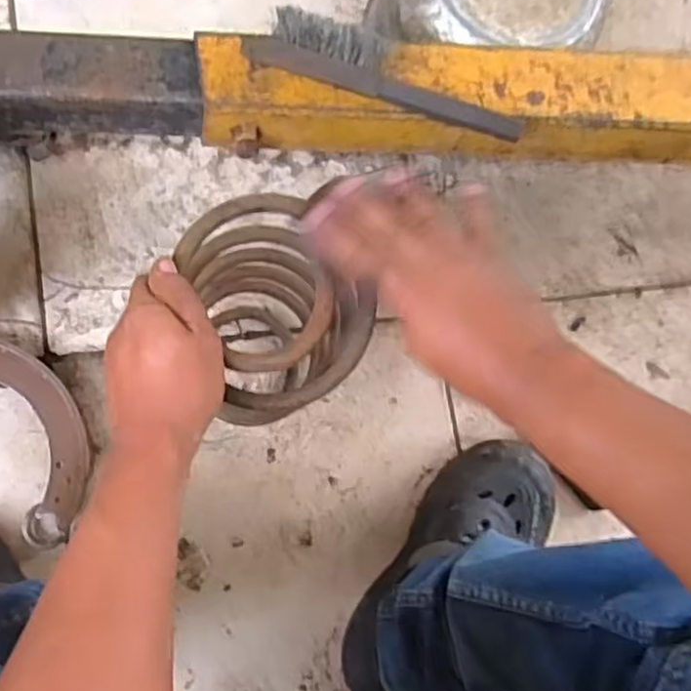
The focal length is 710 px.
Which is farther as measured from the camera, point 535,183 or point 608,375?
point 535,183

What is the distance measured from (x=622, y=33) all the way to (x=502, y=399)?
0.651m

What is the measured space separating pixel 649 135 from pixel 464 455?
13.14 inches

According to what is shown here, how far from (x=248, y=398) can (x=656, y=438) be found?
0.772ft

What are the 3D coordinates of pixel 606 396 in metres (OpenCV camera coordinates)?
(0.123, 0.026, 0.374)

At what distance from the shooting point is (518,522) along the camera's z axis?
0.698 metres

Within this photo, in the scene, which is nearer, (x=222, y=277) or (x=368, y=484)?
(x=222, y=277)

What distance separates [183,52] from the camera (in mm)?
593

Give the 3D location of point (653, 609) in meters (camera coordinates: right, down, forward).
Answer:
(0.167, 0.149, 0.430)

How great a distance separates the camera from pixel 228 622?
2.200ft

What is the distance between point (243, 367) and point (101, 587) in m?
0.163

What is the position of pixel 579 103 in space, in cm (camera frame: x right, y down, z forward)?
(19.2, -20.5, 66.1)

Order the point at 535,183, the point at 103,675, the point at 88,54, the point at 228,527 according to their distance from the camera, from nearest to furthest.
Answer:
the point at 103,675 < the point at 88,54 < the point at 228,527 < the point at 535,183

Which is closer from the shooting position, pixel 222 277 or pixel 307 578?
pixel 222 277

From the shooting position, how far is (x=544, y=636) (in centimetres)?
49.4

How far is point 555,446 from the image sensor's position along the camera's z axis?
377 millimetres

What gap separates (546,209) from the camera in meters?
0.834

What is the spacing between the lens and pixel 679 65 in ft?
2.268

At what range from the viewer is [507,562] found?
53.2 centimetres

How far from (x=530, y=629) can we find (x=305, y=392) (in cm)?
22.1

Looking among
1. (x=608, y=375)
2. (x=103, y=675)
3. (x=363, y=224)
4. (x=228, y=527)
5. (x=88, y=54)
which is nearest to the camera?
(x=103, y=675)

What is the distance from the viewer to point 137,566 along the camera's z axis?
308 millimetres

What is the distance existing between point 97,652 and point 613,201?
0.759 m
